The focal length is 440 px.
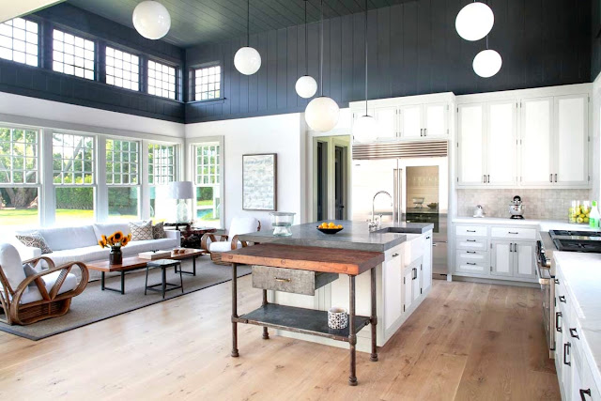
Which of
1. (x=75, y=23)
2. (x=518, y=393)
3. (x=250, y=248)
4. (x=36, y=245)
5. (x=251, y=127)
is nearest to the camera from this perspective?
(x=518, y=393)

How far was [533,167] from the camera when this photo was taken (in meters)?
5.97

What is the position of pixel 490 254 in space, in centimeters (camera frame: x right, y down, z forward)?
(257, 72, 600)

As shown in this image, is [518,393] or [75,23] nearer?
[518,393]

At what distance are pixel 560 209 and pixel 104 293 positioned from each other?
242 inches

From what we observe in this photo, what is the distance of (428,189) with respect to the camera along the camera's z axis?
6.26 m

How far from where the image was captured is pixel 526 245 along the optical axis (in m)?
5.80

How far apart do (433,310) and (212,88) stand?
6253 mm

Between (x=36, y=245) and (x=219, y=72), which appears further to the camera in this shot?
(x=219, y=72)

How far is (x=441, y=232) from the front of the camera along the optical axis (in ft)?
20.4

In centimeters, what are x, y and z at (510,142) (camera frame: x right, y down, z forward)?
(289, -80, 610)

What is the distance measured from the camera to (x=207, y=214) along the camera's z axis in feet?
29.7

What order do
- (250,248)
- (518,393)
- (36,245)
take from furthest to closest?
(36,245), (250,248), (518,393)

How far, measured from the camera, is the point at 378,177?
658 cm

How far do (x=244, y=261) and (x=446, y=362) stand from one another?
1722mm

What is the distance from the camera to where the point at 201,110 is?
895cm

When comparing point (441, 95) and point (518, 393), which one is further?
point (441, 95)

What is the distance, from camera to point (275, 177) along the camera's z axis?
8.08 metres

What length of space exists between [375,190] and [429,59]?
2.20 m

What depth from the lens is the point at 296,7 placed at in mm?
7031

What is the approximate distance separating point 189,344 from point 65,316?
164 cm

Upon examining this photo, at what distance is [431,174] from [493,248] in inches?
51.0

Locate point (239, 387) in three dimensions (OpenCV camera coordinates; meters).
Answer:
(-0.41, 1.25, 2.97)
